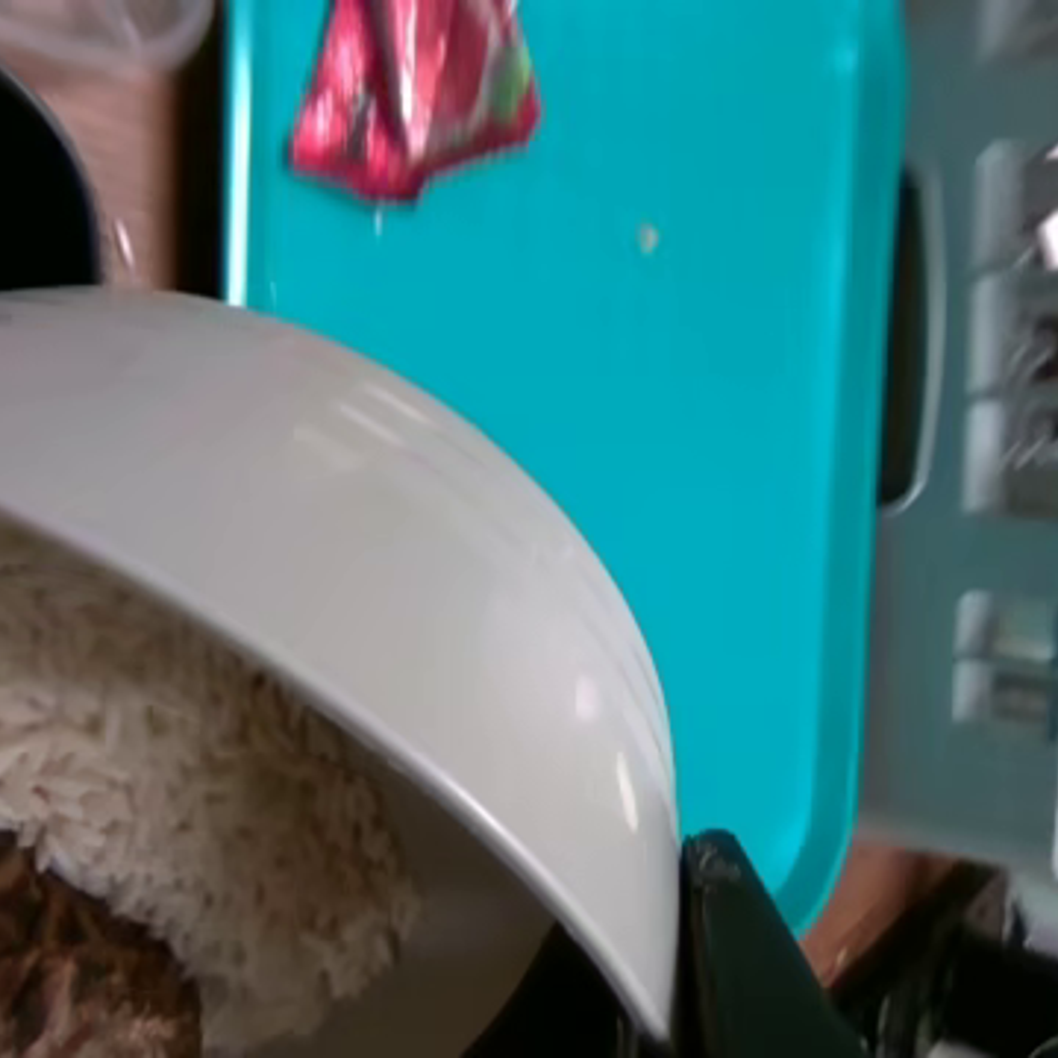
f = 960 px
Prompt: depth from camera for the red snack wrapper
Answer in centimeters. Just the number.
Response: 21.0

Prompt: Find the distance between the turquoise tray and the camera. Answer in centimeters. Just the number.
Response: 31.1

